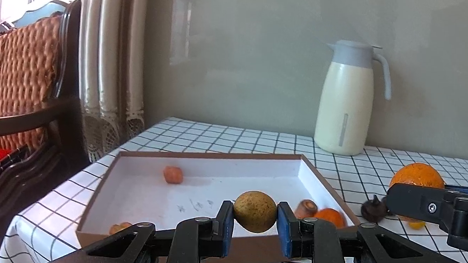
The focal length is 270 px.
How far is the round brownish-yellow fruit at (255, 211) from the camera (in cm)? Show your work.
Physical size ≈ 2.3 cm
Endpoints: (255, 190), (255, 233)
Size in the image = 233 - 190 = 43 px
Depth = focal length * physical size / size in the image = 270 * 2.3 / 43 = 14.4 cm
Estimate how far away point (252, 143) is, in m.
0.628
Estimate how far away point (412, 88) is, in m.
0.633
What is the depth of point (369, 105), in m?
0.580
